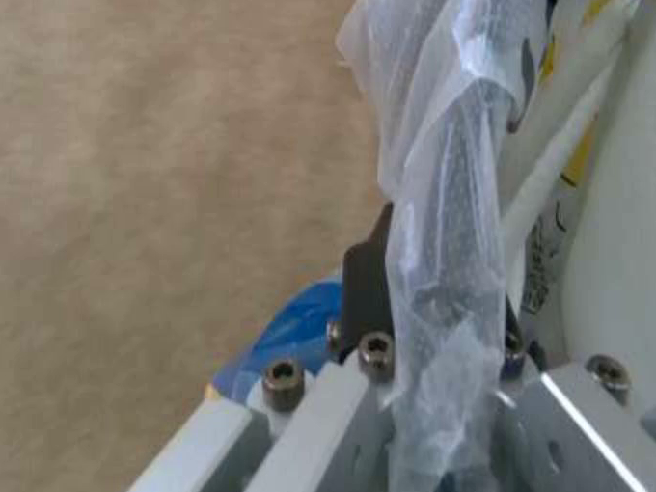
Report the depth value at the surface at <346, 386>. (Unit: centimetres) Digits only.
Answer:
9.2
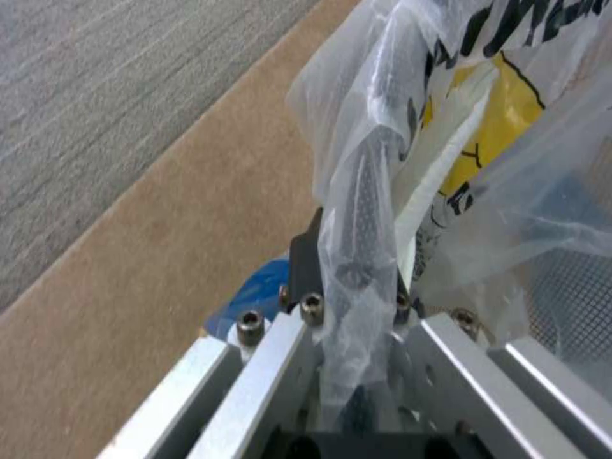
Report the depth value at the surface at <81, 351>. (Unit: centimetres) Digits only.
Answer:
37.6
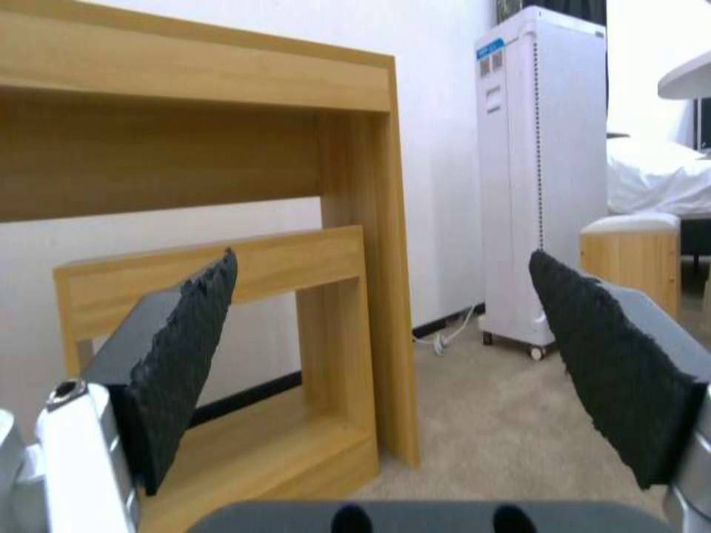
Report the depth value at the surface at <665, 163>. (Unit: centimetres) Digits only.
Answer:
188.6
